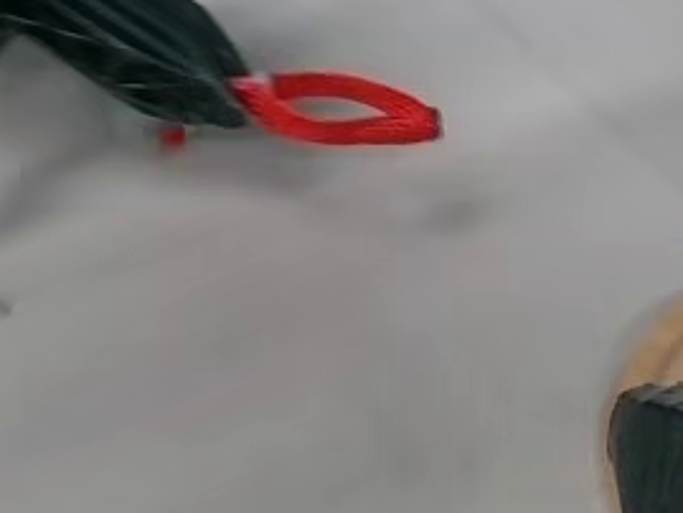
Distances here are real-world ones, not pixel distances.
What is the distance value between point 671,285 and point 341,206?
3.74 inches

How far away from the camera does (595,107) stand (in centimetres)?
34.7

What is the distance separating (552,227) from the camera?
0.306 metres

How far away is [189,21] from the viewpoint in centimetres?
27.1

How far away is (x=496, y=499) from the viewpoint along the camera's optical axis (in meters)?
0.240

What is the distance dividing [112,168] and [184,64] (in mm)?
45

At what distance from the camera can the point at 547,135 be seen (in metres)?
0.333

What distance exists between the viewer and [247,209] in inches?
11.39

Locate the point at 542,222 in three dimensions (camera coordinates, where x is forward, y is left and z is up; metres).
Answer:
(0.307, -0.057, 0.010)

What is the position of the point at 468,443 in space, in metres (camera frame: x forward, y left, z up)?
(0.251, -0.030, -0.046)

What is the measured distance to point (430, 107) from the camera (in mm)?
318

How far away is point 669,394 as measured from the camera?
102 mm

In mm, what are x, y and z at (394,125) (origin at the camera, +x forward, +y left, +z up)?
(307, -15, 39)

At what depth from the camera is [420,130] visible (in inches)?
12.24

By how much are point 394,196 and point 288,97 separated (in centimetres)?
4.6
